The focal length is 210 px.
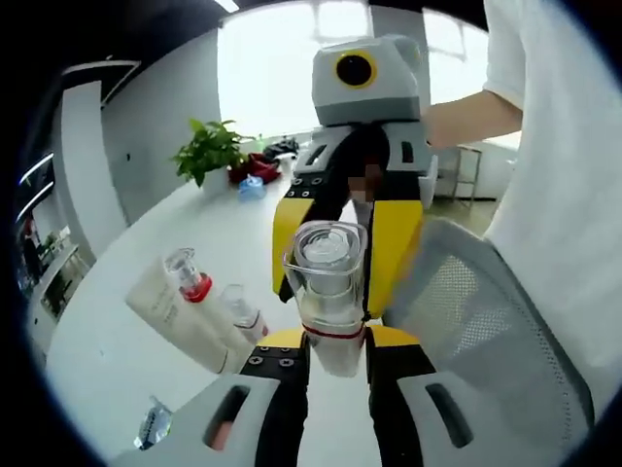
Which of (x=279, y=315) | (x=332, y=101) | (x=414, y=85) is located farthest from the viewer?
(x=279, y=315)

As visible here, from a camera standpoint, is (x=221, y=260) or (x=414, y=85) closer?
(x=414, y=85)

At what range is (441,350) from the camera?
21.6cm

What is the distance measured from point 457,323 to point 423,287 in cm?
6.9

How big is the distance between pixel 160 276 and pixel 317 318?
159 mm

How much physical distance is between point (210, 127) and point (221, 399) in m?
1.027

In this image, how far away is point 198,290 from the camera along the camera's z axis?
18.5 centimetres

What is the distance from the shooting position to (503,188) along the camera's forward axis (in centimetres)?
212.3

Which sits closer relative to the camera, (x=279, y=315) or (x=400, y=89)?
(x=400, y=89)

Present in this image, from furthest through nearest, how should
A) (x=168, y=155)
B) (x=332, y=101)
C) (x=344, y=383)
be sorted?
(x=168, y=155)
(x=344, y=383)
(x=332, y=101)

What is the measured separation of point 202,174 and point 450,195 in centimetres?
258.7

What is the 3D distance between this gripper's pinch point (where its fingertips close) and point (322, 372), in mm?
157

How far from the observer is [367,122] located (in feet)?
0.436

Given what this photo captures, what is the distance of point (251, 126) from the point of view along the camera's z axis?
1860 mm

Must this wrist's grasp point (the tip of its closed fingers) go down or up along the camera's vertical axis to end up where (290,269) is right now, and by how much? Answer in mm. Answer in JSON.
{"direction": "up", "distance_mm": 39}

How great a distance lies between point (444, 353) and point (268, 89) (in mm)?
2372

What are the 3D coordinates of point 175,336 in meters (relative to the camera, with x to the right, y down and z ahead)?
(-0.149, 0.092, 0.138)

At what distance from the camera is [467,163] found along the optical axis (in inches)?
77.37

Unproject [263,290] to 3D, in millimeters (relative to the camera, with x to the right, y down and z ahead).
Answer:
(-122, 92, 354)

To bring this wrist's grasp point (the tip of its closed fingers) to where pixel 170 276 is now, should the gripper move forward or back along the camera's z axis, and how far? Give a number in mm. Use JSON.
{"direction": "forward", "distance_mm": 28}

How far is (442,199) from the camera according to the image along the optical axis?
232.7 cm

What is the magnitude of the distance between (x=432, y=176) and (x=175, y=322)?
9.23 inches

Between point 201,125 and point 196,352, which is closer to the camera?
point 196,352

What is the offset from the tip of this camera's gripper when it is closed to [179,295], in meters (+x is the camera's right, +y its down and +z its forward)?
(-0.148, 0.004, 0.033)

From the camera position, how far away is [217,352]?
193mm

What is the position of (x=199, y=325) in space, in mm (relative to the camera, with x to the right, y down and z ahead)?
(-143, 93, 177)

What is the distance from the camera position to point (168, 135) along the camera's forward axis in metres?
1.672
